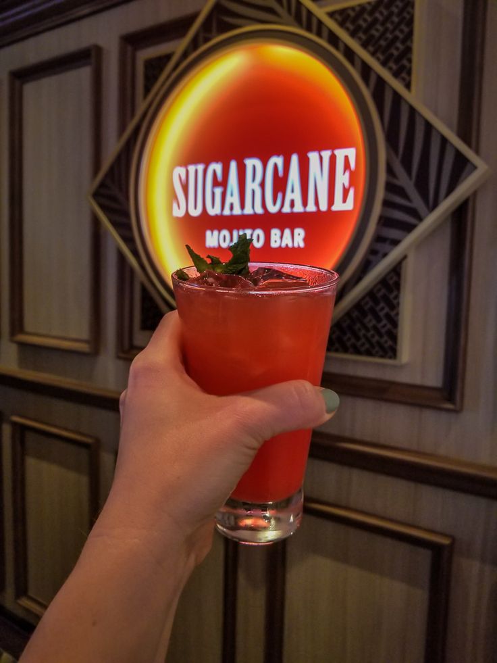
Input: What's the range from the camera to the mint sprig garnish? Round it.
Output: The depth is 0.37 meters.
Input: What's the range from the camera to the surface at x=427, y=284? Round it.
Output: The depth is 0.54 meters.
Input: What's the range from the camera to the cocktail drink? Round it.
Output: The depth is 0.36 meters.
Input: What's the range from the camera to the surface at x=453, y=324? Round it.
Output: The depth is 0.53 meters.
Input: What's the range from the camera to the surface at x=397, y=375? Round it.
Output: The depth is 0.56 meters.
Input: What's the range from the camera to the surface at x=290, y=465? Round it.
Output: The depth is 0.38 meters.
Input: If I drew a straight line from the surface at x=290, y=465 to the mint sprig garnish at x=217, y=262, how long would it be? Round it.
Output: About 0.12 meters.
